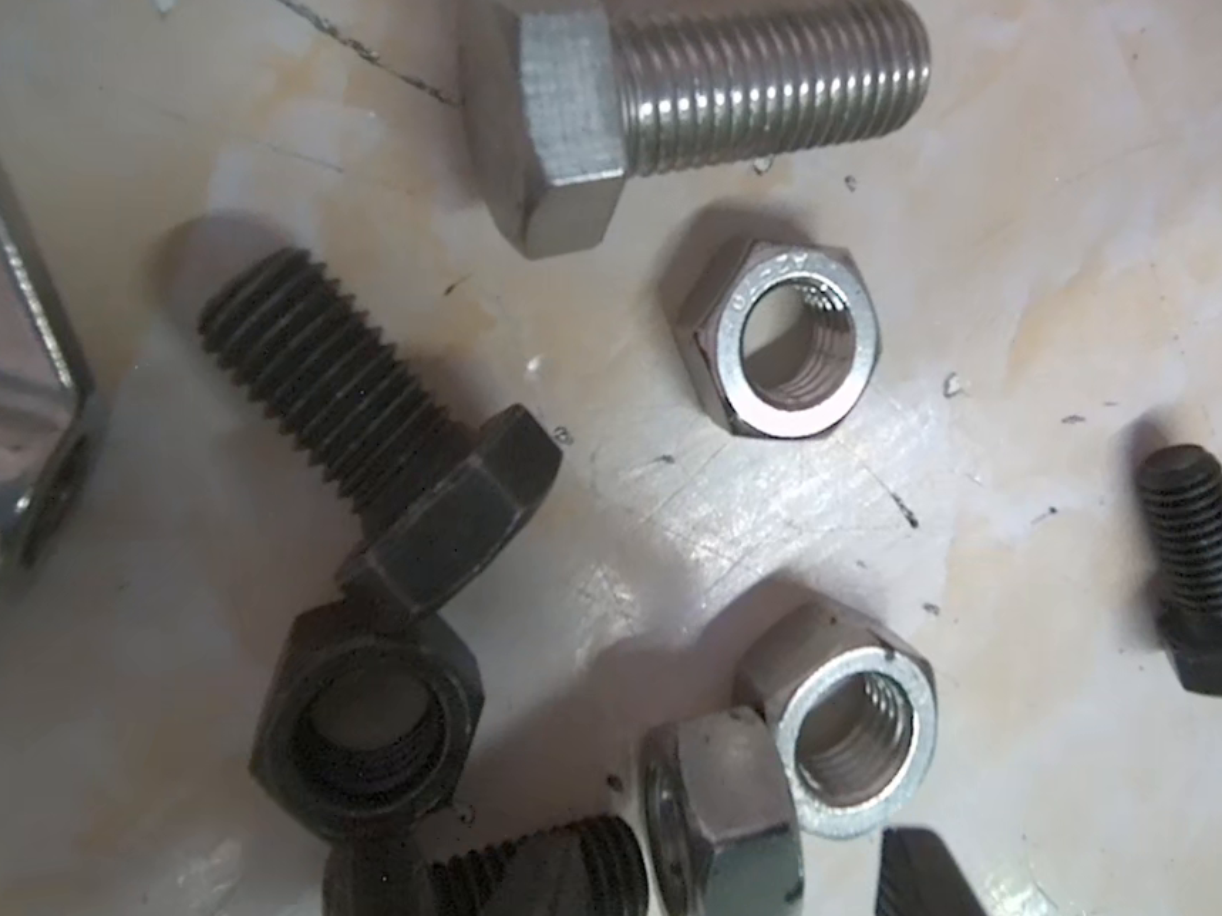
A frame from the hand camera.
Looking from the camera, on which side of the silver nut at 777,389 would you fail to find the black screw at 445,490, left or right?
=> Right
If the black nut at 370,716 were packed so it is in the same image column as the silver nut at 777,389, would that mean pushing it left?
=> No
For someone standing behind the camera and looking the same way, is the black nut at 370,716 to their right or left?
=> Left
